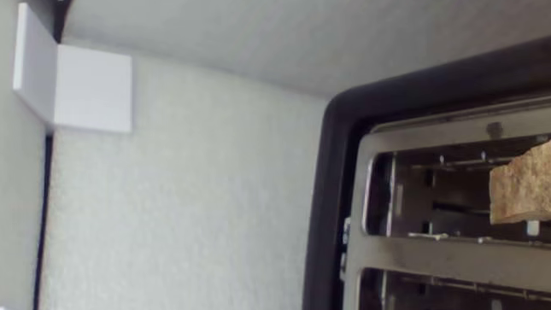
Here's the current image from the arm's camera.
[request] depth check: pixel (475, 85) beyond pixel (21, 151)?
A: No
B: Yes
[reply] A
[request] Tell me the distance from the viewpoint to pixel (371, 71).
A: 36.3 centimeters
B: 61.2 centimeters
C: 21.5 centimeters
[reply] B
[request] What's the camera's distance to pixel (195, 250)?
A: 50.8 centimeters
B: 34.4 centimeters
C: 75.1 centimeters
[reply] A
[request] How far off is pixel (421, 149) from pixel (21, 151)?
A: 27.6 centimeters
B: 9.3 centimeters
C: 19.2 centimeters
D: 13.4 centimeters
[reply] A
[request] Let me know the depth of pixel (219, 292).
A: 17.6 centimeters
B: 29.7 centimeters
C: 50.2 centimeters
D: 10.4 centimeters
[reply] C
